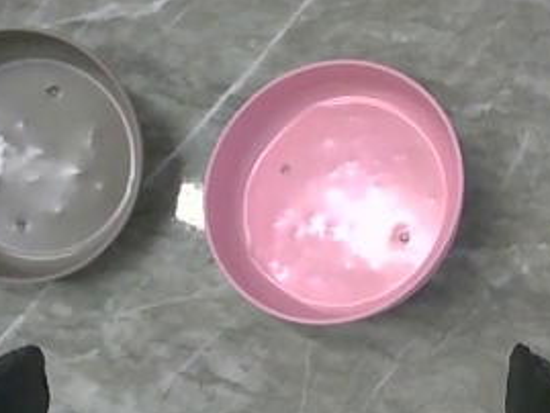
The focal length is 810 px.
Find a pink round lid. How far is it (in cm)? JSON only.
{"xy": [336, 172], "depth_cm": 35.5}
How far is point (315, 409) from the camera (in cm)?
35.0
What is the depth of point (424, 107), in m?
0.328
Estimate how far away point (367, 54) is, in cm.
37.0
